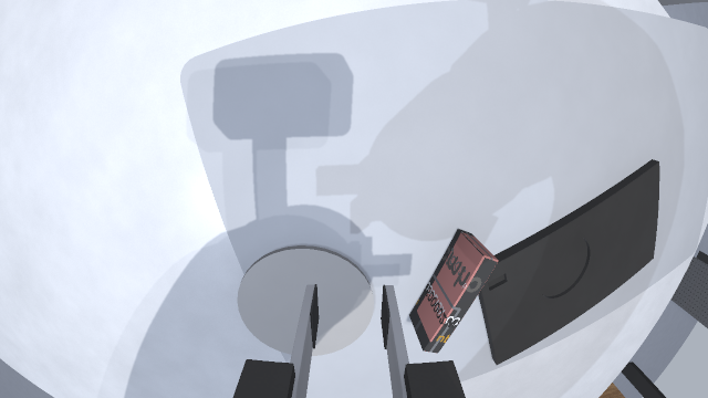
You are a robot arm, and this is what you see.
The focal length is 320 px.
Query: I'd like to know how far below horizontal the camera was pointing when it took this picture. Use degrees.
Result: 71
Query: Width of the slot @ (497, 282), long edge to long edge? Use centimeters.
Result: 0.8
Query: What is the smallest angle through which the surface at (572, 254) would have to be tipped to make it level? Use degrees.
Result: 0
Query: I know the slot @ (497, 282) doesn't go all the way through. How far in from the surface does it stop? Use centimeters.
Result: 0.3
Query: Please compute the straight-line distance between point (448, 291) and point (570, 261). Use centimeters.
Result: 11.5
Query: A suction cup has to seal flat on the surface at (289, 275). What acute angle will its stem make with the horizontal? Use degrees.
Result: 90
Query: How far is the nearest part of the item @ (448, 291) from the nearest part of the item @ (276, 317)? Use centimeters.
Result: 2.6
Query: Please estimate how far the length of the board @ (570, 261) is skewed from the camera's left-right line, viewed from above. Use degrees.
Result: 23
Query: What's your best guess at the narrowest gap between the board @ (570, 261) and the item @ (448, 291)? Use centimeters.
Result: 1.3
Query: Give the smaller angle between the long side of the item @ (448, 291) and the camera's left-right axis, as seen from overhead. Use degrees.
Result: 67
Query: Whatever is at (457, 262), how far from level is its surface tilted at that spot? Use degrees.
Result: 90
